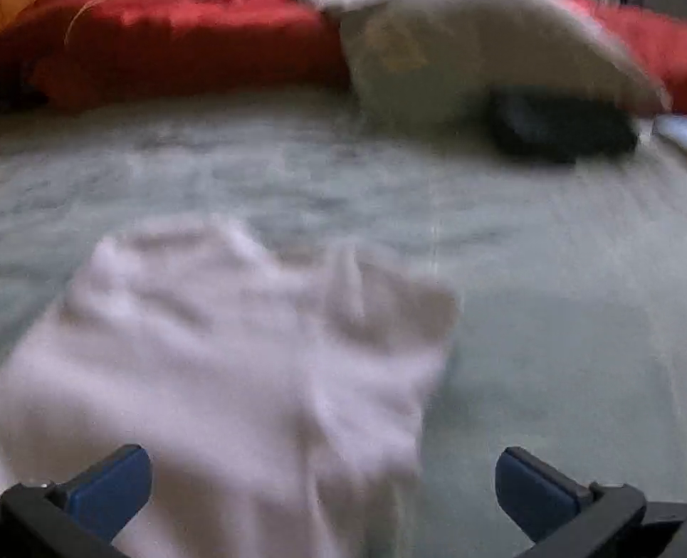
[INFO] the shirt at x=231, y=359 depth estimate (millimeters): 252
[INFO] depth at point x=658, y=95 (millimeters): 607
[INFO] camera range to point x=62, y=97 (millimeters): 731
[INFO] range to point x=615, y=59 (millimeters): 601
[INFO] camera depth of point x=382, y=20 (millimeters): 659
